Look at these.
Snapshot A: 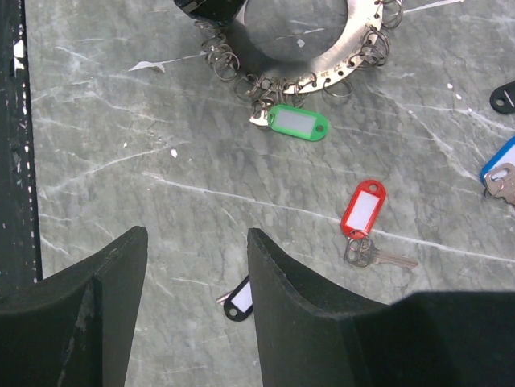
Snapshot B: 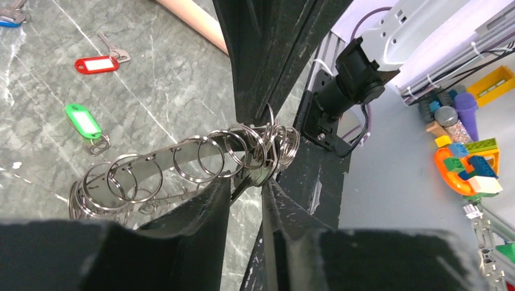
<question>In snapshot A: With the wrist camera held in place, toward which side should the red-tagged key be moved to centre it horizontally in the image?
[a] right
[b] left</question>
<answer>[b] left</answer>
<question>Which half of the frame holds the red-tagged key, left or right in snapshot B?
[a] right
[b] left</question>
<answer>[b] left</answer>
